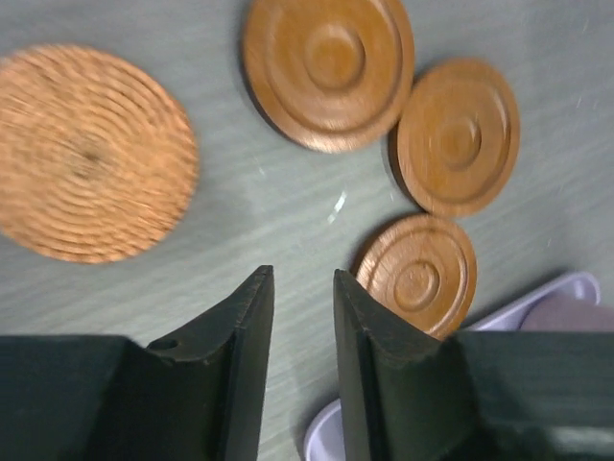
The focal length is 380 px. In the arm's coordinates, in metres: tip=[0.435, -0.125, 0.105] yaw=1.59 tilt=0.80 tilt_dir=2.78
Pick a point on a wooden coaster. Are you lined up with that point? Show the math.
Wooden coaster: at (99, 154)
Going straight down, the gripper lands at: (250, 237)
Error right in the image ≈ -0.080 m
Error up in the image ≈ 0.049 m
Image right, in the arm's axes = (cos(yaw), sin(yaw)) = (cos(1.59), sin(1.59)) = (-0.019, 1.000)
Image up, in the arm's axes = (-sin(yaw), cos(yaw)) = (-1.000, -0.019)
Move = error right * image right + error up * image up = -0.080 * (-0.019, 1.000) + 0.049 * (-1.000, -0.019) = (-0.047, -0.081) m
Goal = tip + move = (0.435, -0.125) + (-0.047, -0.081) = (0.388, -0.206) m
Distance to move = sqrt((-0.047)^2 + (-0.081)^2) = 0.094 m
Lined up (within 0.02 m)? 0.094 >= 0.02, so no
